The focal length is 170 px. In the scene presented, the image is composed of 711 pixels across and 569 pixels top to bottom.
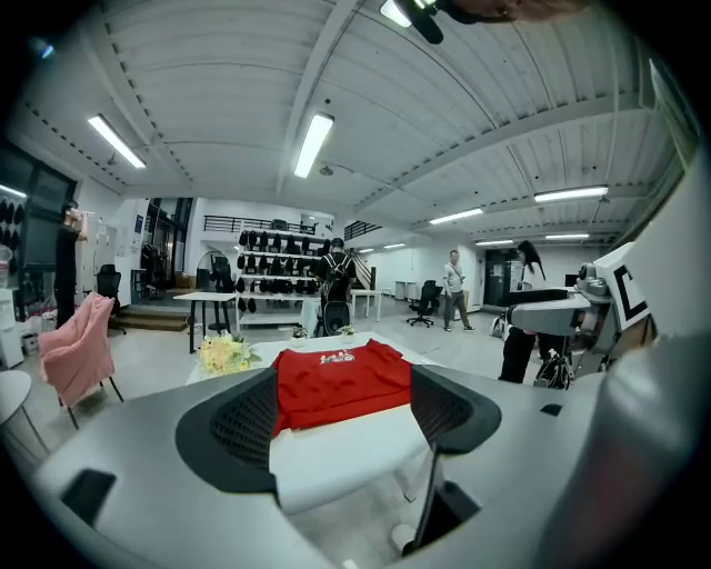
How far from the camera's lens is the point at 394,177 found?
2615 millimetres

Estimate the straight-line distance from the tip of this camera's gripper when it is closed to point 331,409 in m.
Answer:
0.305

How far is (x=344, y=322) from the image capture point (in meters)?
2.135

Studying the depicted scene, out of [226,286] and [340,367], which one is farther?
[226,286]

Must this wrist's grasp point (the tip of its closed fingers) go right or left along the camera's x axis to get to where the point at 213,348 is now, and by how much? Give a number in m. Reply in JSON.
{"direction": "left", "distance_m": 0.440}

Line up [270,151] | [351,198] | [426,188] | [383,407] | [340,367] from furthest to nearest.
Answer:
1. [351,198]
2. [426,188]
3. [270,151]
4. [340,367]
5. [383,407]

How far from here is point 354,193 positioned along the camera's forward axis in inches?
132.55

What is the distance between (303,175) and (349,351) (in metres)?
2.467

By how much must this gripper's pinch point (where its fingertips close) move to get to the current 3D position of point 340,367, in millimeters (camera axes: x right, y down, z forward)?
(-43, 200, 370)

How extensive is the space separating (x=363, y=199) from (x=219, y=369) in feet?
13.005

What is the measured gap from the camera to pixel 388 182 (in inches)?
110.58

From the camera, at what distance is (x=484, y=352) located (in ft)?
7.268

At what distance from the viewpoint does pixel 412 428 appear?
0.272m

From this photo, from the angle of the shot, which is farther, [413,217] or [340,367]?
[413,217]

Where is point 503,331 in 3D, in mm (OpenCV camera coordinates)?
(3239, 1009, 2776)

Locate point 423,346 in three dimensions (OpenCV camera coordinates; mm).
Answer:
(1220, 1050, 2621)

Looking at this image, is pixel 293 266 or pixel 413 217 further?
pixel 413 217

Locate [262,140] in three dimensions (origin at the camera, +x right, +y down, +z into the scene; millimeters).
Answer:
(-1210, -1957, 1685)

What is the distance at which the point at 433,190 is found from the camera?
2840 millimetres

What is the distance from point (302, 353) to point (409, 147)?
264.5 cm

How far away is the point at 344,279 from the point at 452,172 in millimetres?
2464

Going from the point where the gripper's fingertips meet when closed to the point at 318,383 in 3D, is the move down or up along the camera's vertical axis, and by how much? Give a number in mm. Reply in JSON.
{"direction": "down", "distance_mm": 205}

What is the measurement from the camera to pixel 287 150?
5.663 feet

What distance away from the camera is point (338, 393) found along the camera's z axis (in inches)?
14.36

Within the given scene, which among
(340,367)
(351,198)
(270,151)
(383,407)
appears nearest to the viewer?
(383,407)

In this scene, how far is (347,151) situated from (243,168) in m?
1.822

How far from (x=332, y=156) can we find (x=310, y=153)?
2.170ft
